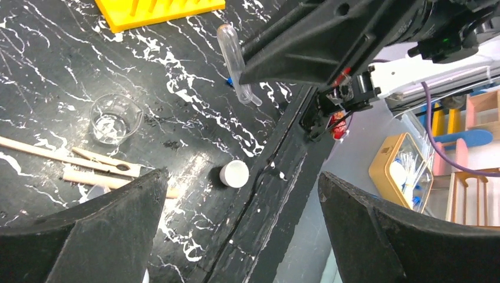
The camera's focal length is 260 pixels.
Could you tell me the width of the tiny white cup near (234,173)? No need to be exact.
0.05 m
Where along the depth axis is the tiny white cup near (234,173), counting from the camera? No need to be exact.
0.42 m
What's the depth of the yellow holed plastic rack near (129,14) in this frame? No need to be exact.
0.40 m
